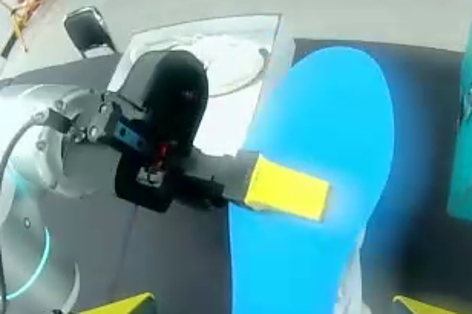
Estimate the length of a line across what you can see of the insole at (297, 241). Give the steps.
True size ≈ 6.8 cm
Opposite edges: (230, 222), (348, 257)
Size in pixels = √((348 - 230)² + (257 - 222)²) = 123 px
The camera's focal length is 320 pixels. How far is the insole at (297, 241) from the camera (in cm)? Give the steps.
Distance = focal length × true size / size in pixels = 320 × 6.8 / 123 = 17.7 cm
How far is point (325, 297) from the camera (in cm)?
16.2
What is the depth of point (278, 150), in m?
0.190
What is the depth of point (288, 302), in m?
0.166
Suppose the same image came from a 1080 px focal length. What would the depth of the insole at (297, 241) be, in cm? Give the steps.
Distance = focal length × true size / size in pixels = 1080 × 6.8 / 123 = 59.7 cm
